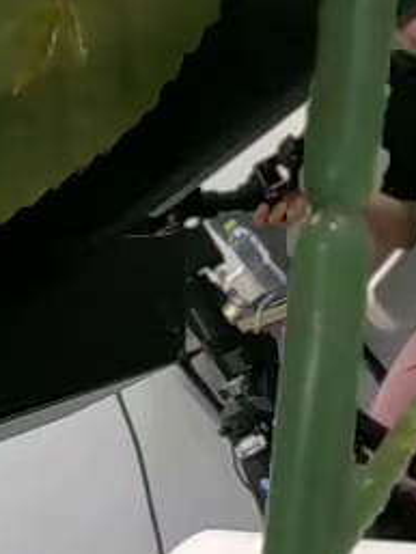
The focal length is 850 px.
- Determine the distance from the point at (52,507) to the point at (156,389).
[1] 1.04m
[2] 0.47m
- [2] 0.47m
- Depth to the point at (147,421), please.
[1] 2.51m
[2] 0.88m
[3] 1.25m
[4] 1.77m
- [1] 2.51m
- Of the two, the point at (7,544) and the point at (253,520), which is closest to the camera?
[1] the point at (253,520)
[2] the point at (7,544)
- [2] the point at (7,544)
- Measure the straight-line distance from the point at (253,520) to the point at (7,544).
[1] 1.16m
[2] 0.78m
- [2] 0.78m
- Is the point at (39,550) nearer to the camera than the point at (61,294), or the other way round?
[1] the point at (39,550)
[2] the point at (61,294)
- [2] the point at (61,294)
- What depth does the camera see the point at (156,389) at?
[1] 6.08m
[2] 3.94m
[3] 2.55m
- [3] 2.55m
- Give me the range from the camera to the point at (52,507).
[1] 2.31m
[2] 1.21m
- [1] 2.31m
